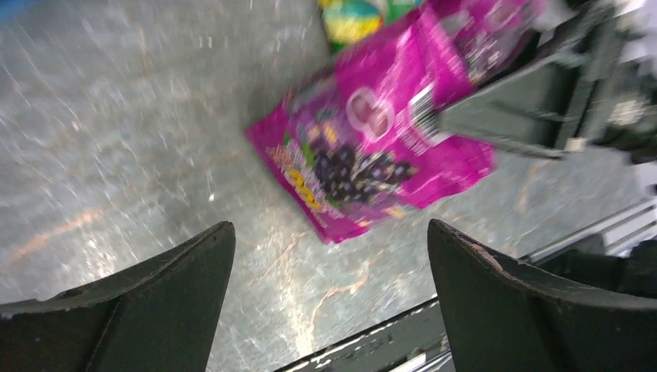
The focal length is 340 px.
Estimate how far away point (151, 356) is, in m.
0.080
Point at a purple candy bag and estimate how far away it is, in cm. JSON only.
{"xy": [354, 150], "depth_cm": 23.2}
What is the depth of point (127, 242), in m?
0.248
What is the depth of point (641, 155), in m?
0.252
